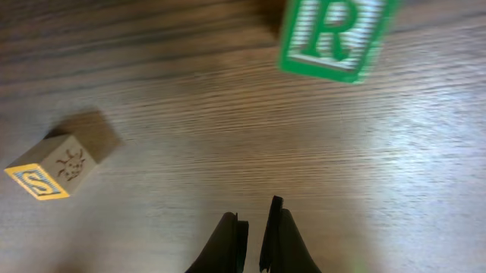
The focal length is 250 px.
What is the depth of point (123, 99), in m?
0.145
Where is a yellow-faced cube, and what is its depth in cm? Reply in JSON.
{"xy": [49, 171], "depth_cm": 14.8}
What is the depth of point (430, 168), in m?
0.142
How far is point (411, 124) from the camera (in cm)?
12.7
